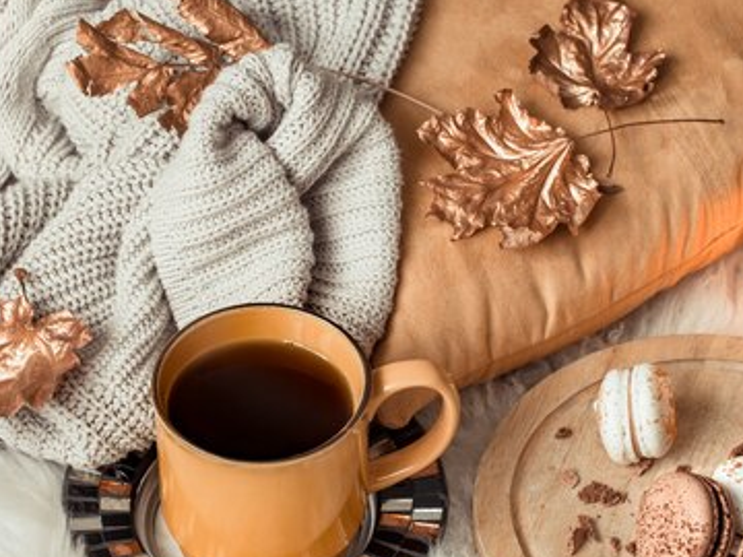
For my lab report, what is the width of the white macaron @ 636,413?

0.041 m

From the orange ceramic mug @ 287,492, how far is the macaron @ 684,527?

0.161 m

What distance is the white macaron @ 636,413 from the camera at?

0.987 m

